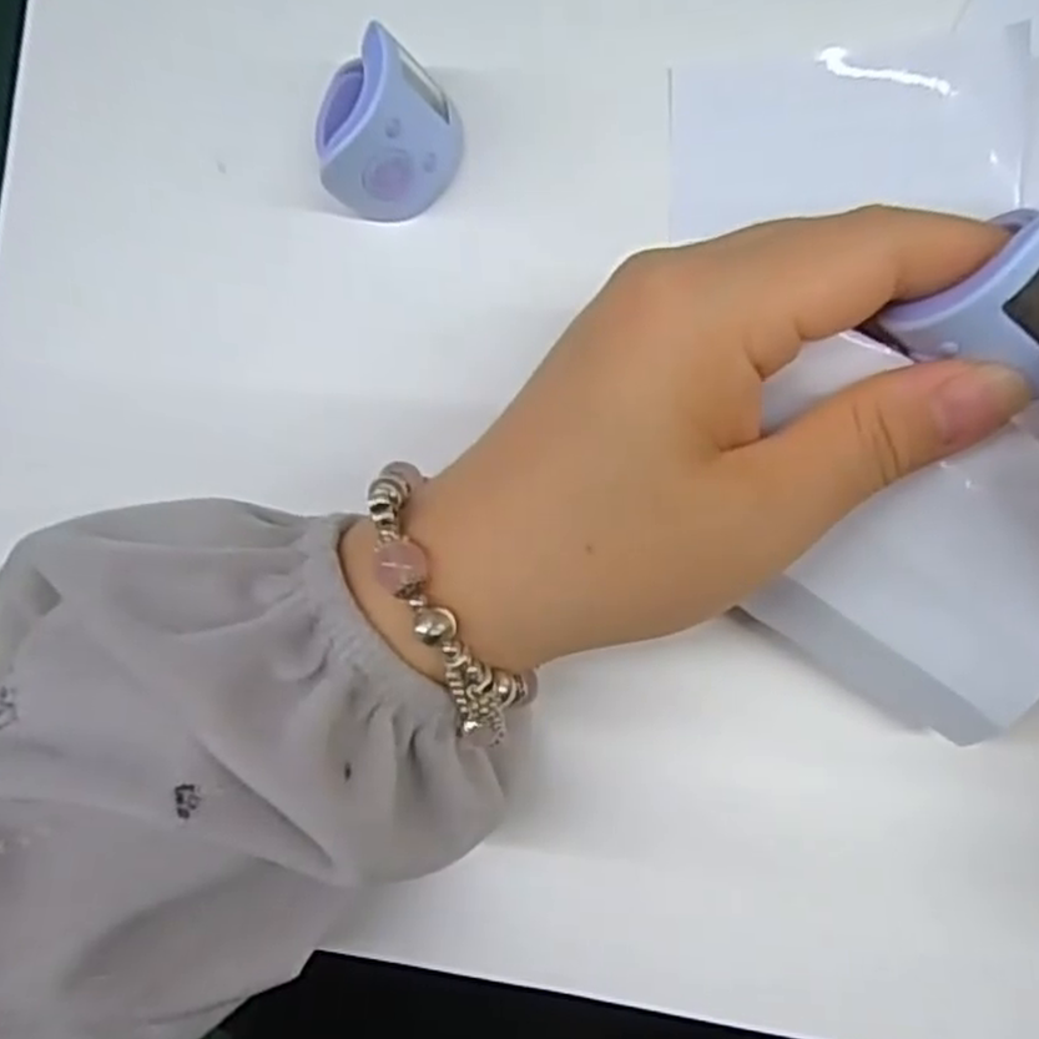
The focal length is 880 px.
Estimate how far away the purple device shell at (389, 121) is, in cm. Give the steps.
Endpoints: (330, 81), (442, 194)
Actual span ≈ 4.1 cm
Span in the image = √((442 - 330)² + (194 - 81)²) = 159 px
Distance from the camera = focal length × actual span / span in the image = 880 × 4.1 / 159 = 22.7 cm
